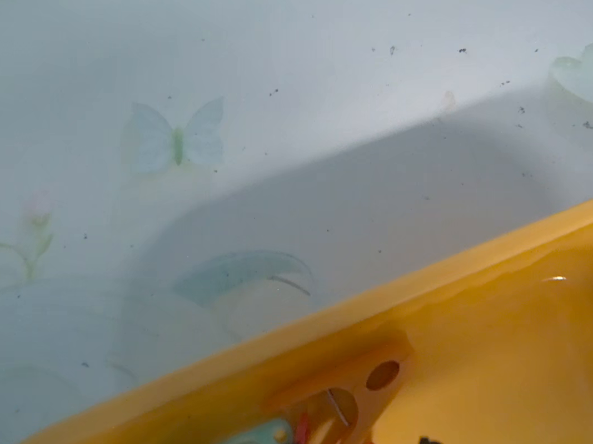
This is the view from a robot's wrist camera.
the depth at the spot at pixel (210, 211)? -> Its depth is about 17 cm.
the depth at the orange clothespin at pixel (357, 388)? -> Its depth is about 13 cm.
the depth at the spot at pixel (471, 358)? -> Its depth is about 14 cm.
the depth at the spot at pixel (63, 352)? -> Its depth is about 16 cm.
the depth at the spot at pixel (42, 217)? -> Its depth is about 17 cm.
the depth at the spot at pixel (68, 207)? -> Its depth is about 17 cm.
